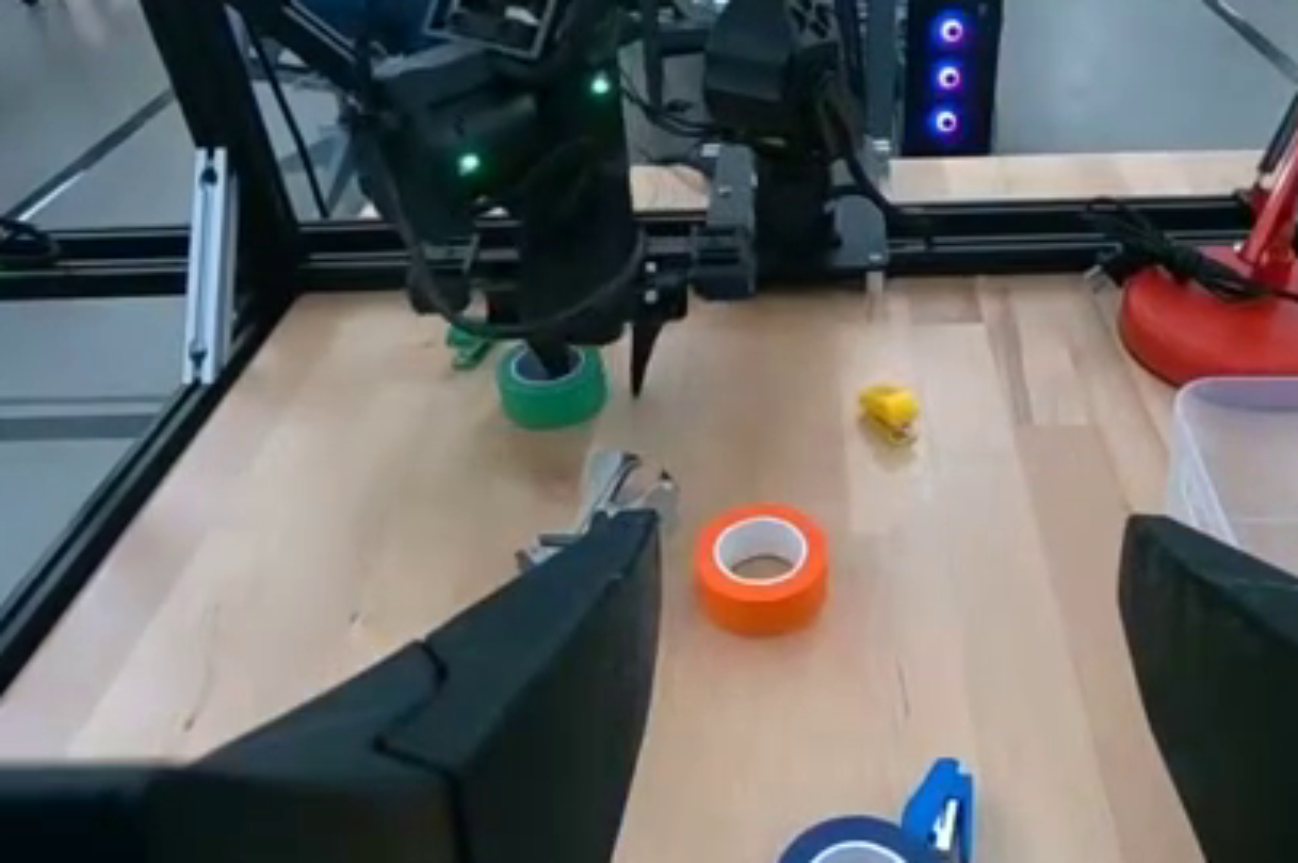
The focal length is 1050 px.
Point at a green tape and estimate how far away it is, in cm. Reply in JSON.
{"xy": [548, 404], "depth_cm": 58.6}
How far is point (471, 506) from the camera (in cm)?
54.2
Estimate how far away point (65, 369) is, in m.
2.012
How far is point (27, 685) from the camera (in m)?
0.456
